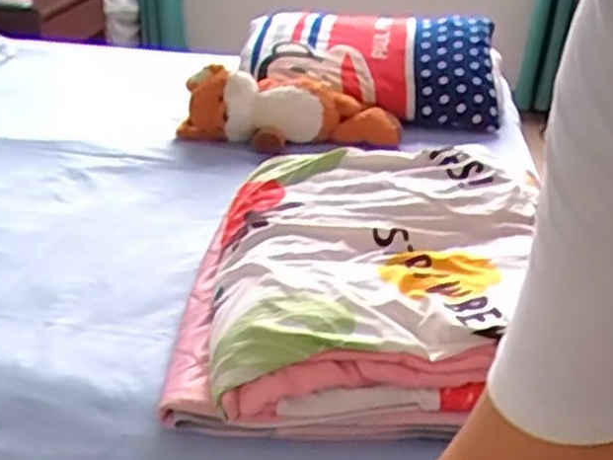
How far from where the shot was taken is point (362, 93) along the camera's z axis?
65.36 inches

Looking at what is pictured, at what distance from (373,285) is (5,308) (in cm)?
51.4

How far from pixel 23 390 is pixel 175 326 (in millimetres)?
217

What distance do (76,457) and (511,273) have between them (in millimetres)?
570

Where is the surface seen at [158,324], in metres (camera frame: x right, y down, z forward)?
(-0.201, 0.128, 1.019)

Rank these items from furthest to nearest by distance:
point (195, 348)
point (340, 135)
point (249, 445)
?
point (340, 135) → point (195, 348) → point (249, 445)

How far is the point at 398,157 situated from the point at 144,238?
0.43 metres

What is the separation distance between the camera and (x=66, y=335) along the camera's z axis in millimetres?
994

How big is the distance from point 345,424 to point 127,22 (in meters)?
1.99

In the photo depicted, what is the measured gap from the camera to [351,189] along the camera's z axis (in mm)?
1156

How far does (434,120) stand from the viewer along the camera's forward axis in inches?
64.42

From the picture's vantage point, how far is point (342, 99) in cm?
160.7

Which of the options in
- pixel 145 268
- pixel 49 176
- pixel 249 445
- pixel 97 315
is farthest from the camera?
pixel 49 176

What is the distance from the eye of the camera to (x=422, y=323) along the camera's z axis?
86.1cm

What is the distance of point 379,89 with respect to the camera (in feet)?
5.54

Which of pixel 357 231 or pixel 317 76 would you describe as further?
pixel 317 76

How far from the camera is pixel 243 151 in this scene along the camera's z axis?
151.7 cm

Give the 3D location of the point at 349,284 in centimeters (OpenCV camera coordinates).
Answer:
(5.4, 6.8, 92.8)

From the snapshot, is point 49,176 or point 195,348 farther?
point 49,176

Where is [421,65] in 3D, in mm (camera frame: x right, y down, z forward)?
(259, -369, 1688)

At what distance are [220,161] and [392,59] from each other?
1.613 feet

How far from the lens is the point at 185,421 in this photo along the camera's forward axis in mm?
839

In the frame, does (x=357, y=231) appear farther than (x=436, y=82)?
No
